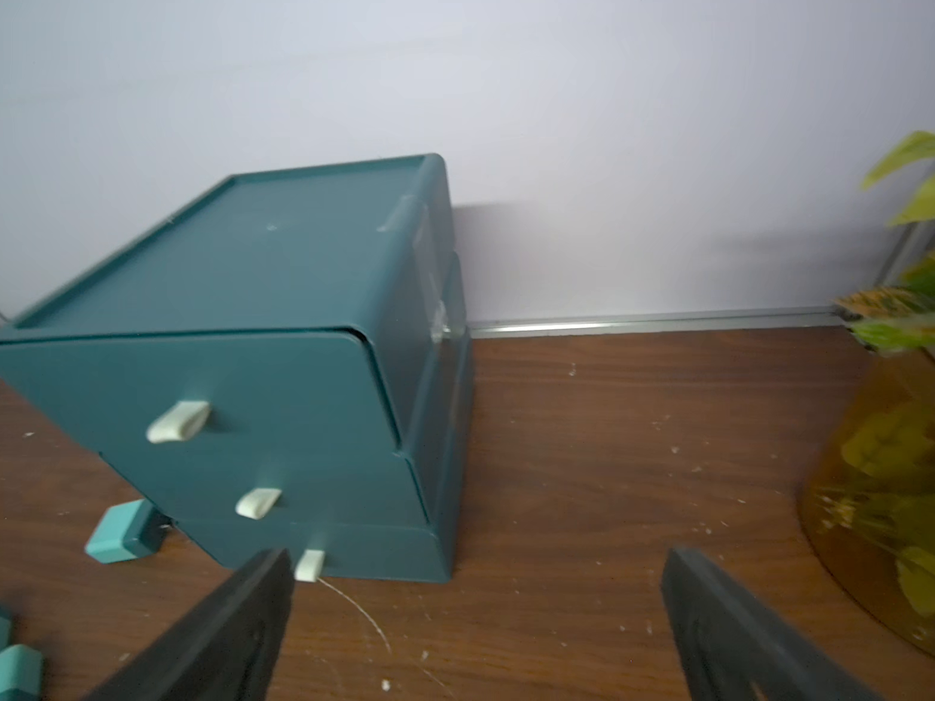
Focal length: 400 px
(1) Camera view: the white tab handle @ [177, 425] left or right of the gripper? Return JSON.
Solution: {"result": "left"}
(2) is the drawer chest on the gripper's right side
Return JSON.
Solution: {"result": false}
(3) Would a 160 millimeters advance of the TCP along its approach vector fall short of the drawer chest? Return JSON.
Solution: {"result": false}
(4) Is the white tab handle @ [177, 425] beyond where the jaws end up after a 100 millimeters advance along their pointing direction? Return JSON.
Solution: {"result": false}
